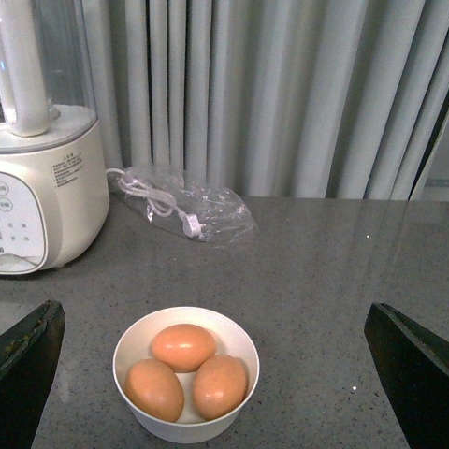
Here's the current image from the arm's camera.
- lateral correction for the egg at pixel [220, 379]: right
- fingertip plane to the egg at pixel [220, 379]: 4.5 in
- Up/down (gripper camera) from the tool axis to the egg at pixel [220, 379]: down
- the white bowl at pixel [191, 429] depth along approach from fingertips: 3.1 in
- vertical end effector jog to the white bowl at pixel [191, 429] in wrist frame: 7.2 in down
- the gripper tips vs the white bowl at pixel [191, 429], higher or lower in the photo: higher
